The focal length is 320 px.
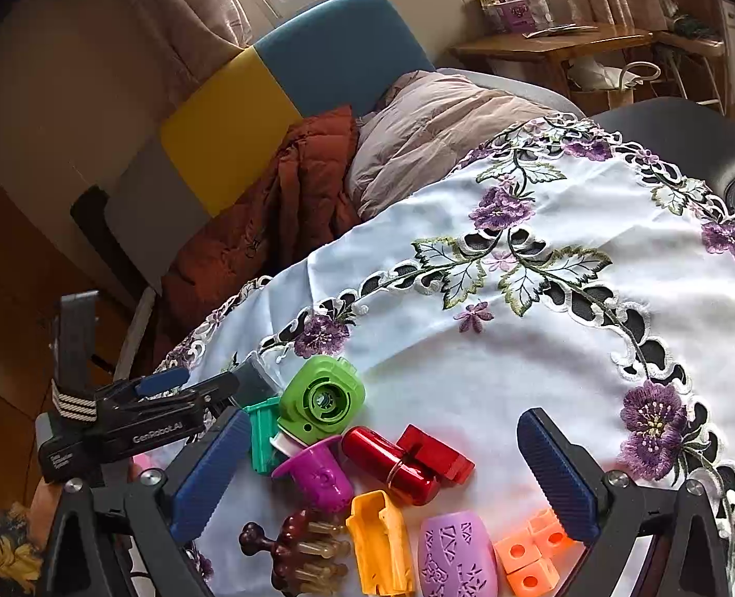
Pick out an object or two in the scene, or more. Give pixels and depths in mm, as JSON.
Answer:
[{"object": "yellow-orange plastic channel", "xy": [381, 544], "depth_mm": 151}, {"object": "red tube", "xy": [394, 464], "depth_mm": 170}, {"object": "green roller", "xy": [324, 402], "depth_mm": 211}]

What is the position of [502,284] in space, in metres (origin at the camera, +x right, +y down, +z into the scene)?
(0.104, -0.011, 0.232)

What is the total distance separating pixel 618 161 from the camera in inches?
9.36

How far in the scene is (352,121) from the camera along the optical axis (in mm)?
620

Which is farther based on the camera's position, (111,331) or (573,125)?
(111,331)

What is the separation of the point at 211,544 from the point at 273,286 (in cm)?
31.1

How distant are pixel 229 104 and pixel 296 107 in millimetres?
191

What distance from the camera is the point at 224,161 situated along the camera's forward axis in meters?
0.762

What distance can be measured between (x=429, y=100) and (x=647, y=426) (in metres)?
0.544

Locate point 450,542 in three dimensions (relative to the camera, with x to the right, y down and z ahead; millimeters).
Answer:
(41, 125, 124)

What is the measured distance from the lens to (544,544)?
0.335 ft

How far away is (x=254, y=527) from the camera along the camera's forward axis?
0.156 metres

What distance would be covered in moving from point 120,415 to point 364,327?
0.684ft

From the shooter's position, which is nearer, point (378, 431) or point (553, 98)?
point (378, 431)

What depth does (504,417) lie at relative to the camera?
0.578 ft

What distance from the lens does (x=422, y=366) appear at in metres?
0.228

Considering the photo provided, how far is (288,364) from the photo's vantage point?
11.75 inches

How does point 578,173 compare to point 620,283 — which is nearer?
point 620,283
